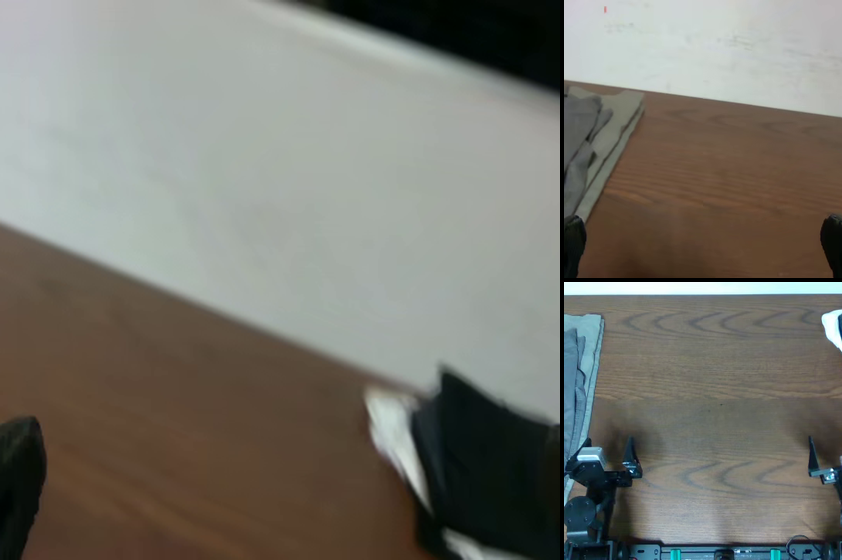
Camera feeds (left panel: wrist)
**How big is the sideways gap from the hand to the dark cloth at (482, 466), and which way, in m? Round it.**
right by 0.15 m

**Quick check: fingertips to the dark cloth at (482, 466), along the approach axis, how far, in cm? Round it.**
24 cm

